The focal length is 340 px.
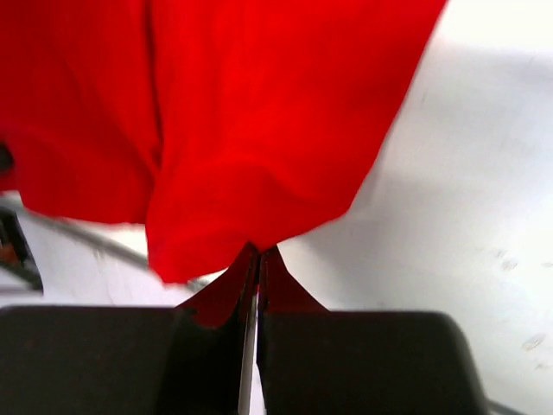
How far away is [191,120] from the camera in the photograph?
17.6cm

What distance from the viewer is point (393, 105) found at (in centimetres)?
14.5

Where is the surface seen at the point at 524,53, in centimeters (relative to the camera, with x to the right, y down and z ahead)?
(9.0, -5.8, 12.2)

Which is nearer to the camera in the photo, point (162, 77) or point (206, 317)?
point (206, 317)

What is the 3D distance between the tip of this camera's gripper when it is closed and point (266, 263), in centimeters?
3.6

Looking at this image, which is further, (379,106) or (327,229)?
(327,229)

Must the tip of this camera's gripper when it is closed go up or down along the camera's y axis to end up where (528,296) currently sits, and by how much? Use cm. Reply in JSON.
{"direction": "down", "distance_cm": 2.5}

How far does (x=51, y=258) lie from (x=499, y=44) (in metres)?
0.39

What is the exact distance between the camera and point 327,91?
0.15m

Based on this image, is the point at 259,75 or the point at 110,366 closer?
the point at 110,366

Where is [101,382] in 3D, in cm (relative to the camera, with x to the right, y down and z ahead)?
(-1.6, 1.5, 3.0)

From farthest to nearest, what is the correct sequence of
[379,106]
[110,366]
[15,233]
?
[15,233]
[379,106]
[110,366]

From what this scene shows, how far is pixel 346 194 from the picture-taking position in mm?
172

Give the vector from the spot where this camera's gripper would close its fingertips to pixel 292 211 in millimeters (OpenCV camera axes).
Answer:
(14, -17, 26)

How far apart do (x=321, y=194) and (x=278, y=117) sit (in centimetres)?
4.4

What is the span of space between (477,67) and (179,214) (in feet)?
0.51

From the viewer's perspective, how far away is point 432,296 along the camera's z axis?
189 mm

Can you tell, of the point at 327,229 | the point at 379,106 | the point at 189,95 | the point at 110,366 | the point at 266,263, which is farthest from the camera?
the point at 327,229

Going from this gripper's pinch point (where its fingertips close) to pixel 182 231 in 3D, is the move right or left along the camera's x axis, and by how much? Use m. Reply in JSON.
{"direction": "left", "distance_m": 0.045}

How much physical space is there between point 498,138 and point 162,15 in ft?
0.53

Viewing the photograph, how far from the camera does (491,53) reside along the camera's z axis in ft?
0.41

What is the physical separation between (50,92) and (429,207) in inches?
8.16

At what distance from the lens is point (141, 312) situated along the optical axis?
0.03 m

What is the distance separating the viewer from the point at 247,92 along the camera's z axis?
163 millimetres

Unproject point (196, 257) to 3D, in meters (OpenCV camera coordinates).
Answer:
(-0.044, 0.024, 0.185)

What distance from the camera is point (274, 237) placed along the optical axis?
0.581 feet

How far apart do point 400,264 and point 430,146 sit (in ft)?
0.23
